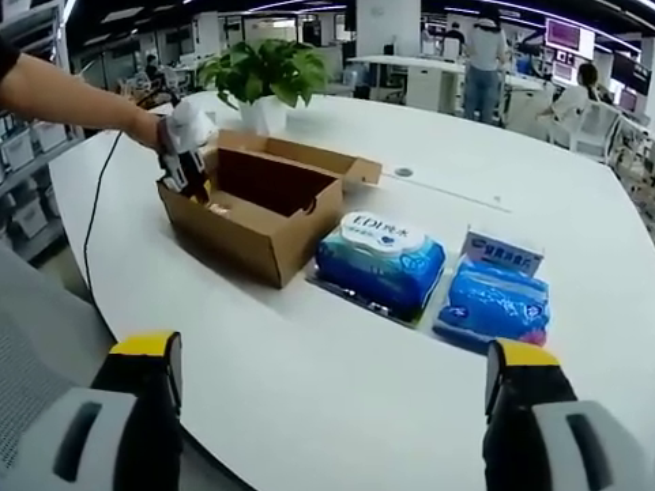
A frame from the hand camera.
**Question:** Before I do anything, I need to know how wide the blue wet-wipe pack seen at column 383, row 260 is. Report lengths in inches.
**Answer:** 4.0 in

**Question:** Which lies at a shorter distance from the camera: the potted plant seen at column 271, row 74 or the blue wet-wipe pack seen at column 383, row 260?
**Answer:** the blue wet-wipe pack

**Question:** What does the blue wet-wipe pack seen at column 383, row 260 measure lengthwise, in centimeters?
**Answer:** 14.2 cm

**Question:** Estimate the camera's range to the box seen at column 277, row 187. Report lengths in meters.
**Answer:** 0.491 m

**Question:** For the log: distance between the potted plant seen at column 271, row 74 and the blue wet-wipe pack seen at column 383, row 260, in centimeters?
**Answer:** 62.3 cm

